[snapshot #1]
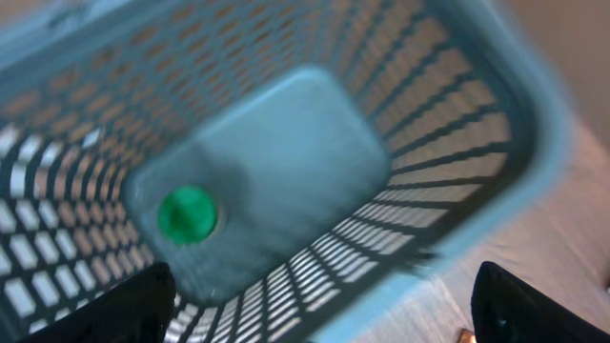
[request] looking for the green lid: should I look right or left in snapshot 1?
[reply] left
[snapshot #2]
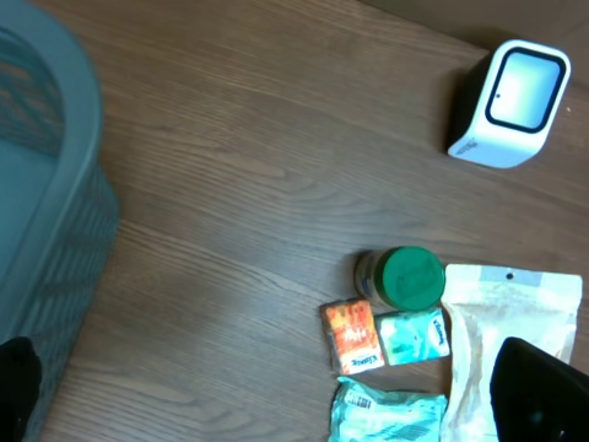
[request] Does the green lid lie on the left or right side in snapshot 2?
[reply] right
